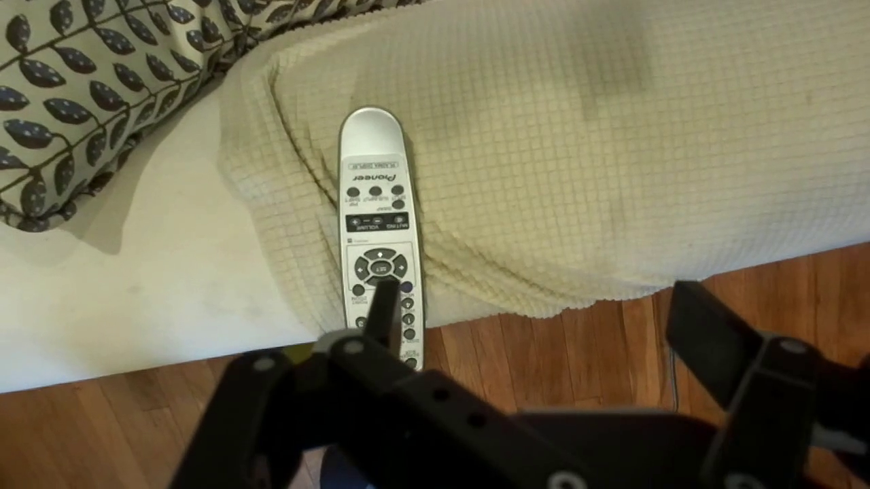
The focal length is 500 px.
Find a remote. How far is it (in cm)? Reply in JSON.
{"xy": [376, 185], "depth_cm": 27.1}
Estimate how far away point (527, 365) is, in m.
1.044
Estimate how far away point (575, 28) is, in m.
0.308
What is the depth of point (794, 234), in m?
0.325
